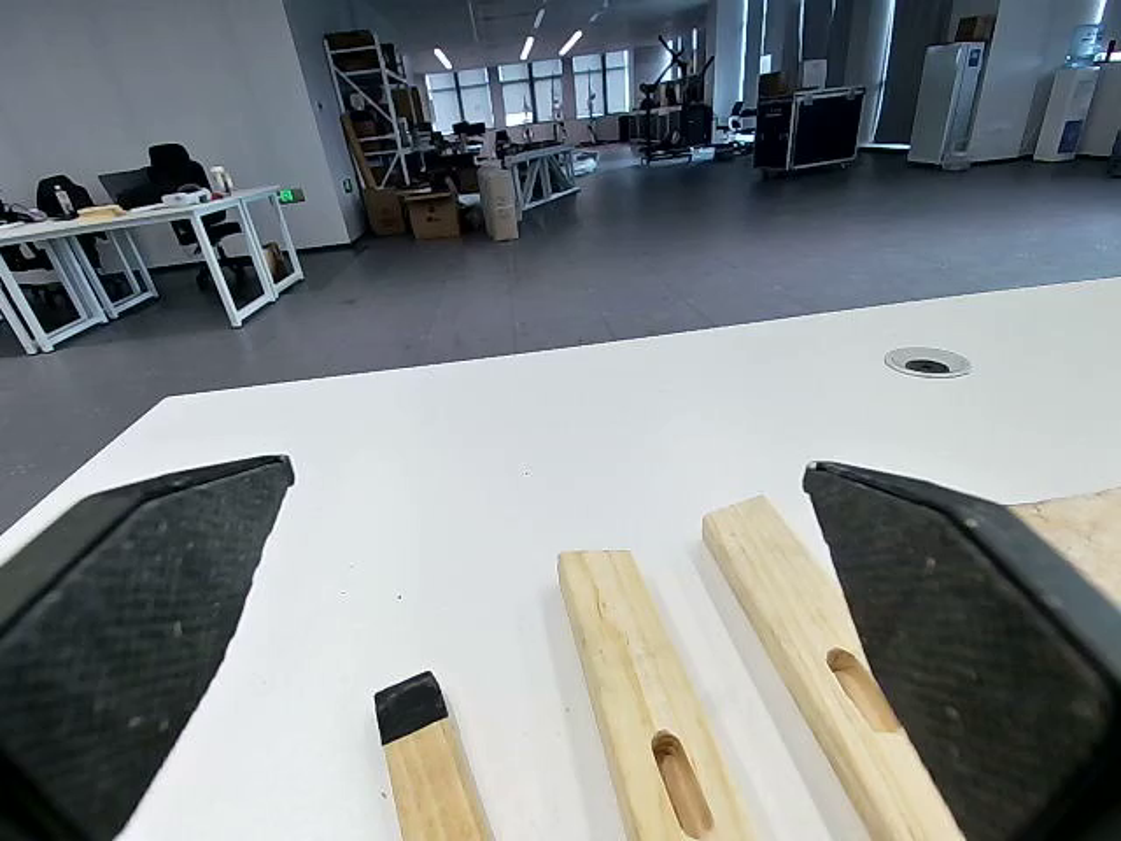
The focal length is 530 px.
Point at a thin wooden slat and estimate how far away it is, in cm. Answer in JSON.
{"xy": [675, 792], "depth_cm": 17.3}
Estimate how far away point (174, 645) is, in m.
0.065
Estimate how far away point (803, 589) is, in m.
0.223
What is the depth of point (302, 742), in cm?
21.3
